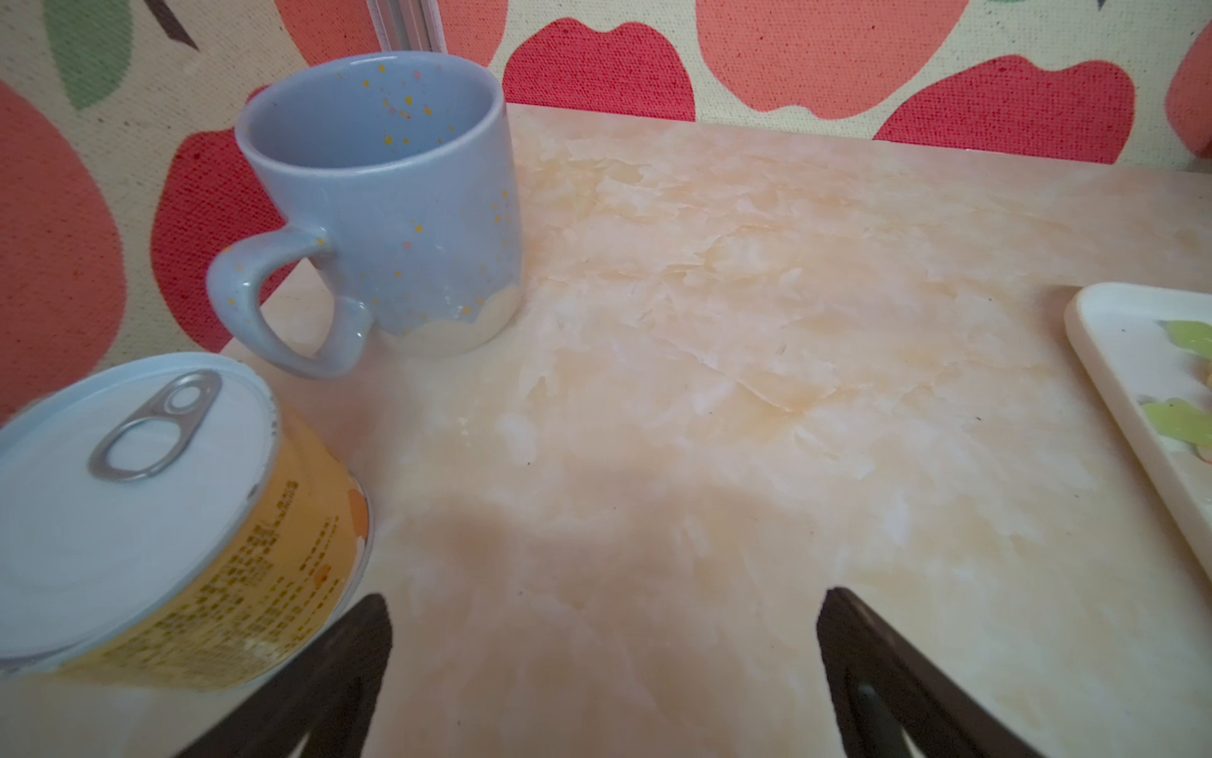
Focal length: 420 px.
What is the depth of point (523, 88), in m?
0.396
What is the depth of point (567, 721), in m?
0.126
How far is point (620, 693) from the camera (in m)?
0.130
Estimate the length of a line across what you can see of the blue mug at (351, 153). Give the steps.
Actual span ≈ 10.2 cm
Opposite edges: (339, 60), (373, 325)
Span in pixels = √((373 - 339)² + (325 - 60)²) = 267 px
